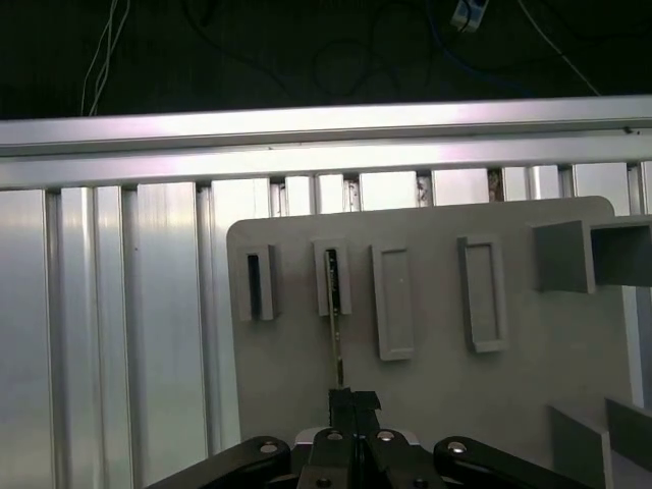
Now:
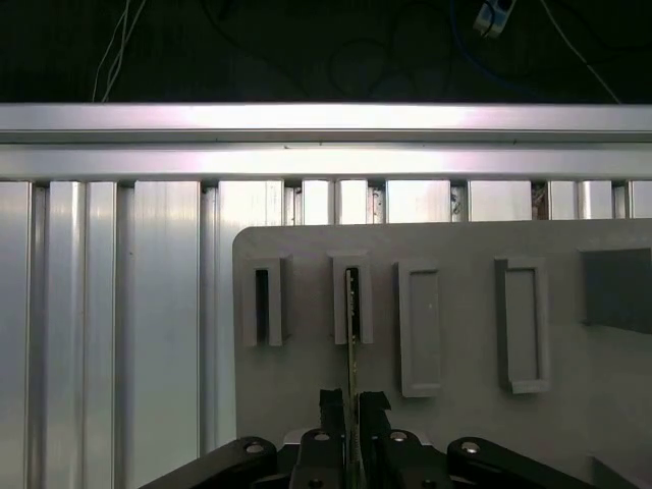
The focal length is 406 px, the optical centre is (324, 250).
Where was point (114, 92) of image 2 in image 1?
[102, 100]
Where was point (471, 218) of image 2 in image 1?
[436, 203]
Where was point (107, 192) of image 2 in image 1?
[112, 195]
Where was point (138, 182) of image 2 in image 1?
[139, 185]
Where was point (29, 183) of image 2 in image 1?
[42, 191]
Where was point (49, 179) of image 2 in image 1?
[60, 186]
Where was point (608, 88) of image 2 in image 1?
[582, 75]
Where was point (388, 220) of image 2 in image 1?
[363, 208]
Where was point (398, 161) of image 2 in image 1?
[369, 156]
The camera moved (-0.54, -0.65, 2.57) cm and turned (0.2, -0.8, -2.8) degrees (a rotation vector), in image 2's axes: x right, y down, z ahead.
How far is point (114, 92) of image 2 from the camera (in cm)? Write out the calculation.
In image 1: (102, 100)
Lens distortion: small
Corrected for the turn = (102, 100) rotated by (-0.2, 0.8, 2.8) degrees = (117, 92)
Shift in x = 117 - 114 = 3 px, too small to triangulate
Estimated depth: about 103.6 cm
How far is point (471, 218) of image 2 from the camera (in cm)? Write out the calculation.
In image 1: (436, 203)
Lens distortion: small
Corrected for the turn = (436, 203) rotated by (-0.2, 0.8, 2.8) degrees = (444, 210)
Shift in x = 444 - 471 = -27 px
Pixels from centre = 444 - 324 = 120 px
Depth = (focal length * move right - pixels from centre * move ahead) / shift = (406 * (-0.54) - 120 * 2.57) / (-27) = (-219.24 - 308.4) / (-27) = -527.64 / (-27) = 19.5 cm
